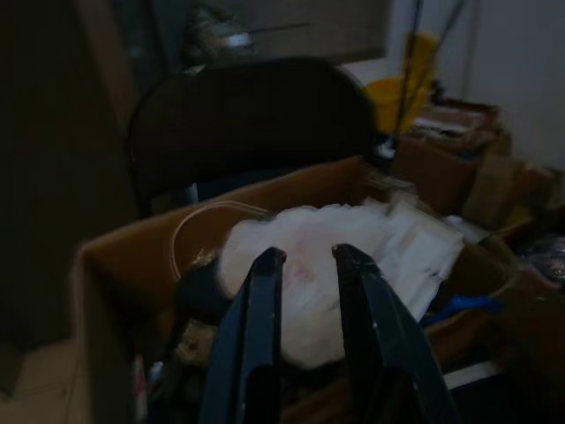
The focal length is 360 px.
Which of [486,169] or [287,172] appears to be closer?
[287,172]

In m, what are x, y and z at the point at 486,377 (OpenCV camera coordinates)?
(0.473, 0.398, 0.856)

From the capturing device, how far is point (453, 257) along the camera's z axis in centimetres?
43.9

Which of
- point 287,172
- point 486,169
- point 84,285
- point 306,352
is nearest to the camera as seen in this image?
point 306,352

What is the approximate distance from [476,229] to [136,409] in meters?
0.99

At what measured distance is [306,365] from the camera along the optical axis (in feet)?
1.01

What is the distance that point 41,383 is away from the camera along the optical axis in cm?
90.9

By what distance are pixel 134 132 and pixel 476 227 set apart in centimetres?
95.1

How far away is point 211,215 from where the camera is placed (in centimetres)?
52.3

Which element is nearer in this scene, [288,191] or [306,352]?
[306,352]

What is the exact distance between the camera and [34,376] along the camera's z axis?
36.42 inches

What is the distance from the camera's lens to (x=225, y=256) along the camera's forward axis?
0.36m

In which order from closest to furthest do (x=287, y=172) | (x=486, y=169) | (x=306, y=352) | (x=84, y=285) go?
(x=306, y=352) → (x=84, y=285) → (x=287, y=172) → (x=486, y=169)

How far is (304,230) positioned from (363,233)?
0.06m

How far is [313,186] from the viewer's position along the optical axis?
588mm

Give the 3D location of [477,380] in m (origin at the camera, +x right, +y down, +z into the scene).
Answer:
(0.449, 0.403, 0.854)

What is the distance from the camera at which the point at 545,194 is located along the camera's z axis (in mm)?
995

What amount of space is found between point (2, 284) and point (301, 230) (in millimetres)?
849

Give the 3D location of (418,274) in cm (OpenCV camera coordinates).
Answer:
(15.4, 7.5, 42.5)

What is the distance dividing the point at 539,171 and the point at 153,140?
0.97 meters

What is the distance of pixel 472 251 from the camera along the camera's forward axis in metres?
0.45

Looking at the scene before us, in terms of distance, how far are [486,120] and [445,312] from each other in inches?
38.00

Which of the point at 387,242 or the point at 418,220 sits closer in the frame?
the point at 387,242
